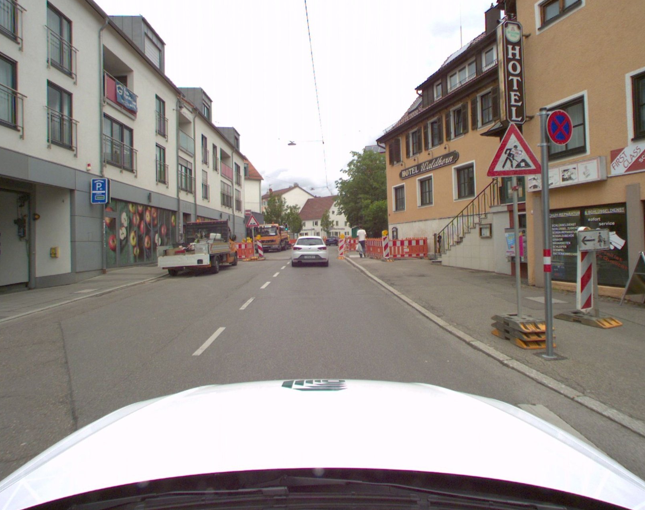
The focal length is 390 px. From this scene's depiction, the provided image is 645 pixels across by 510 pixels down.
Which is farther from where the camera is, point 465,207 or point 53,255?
point 465,207

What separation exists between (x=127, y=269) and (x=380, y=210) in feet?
63.3

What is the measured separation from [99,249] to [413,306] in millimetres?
13642

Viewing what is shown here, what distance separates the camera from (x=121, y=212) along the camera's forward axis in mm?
17731

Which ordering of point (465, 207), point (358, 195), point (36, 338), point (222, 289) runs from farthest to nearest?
point (358, 195), point (465, 207), point (222, 289), point (36, 338)

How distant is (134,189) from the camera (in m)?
18.7

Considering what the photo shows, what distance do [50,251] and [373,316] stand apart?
1325 centimetres

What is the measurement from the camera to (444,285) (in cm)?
1068

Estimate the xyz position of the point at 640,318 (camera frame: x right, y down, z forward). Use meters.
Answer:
(5.08, 0.99, 6.48)

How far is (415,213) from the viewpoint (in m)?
21.3

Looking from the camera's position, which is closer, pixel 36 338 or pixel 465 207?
pixel 36 338

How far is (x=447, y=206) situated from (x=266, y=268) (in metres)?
9.04

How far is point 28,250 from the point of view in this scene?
46.6 feet

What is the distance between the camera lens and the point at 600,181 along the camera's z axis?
857cm

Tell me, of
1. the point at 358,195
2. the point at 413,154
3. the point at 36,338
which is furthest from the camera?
the point at 358,195

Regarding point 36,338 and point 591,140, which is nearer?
point 36,338

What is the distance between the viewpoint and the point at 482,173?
5307 mm

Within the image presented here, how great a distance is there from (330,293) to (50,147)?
1118 cm

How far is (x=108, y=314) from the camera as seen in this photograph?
790 centimetres

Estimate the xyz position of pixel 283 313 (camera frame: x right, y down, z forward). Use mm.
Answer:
(-784, 1100, 7544)

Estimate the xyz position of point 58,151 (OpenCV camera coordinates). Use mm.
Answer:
(-9502, -3656, 13335)

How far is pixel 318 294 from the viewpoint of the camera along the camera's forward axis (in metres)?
9.84

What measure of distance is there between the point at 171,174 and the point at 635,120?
22249 mm
